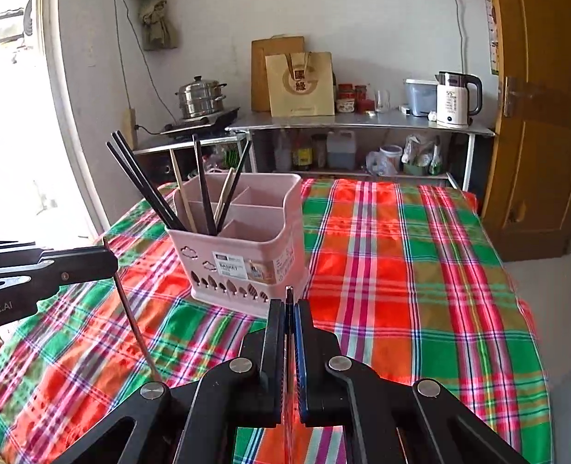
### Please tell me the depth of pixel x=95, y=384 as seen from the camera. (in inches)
about 9.6 in

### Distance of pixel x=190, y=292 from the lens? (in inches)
about 14.6 in

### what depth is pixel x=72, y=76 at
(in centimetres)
about 93.0 cm

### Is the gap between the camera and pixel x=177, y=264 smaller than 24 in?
yes

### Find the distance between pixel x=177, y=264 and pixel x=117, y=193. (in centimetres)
about 123.9 cm

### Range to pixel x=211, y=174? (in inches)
about 14.3 in

